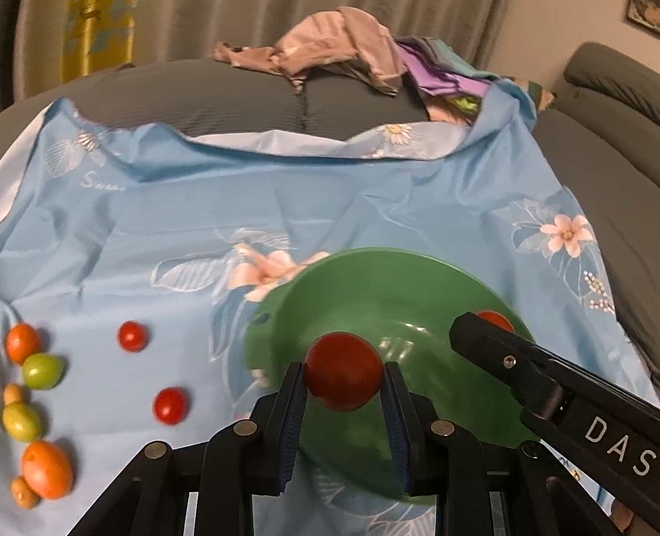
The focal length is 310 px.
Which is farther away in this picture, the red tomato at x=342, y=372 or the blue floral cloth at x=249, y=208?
the blue floral cloth

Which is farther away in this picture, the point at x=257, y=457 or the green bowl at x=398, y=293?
the green bowl at x=398, y=293

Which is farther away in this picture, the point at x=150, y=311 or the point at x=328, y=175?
the point at x=328, y=175

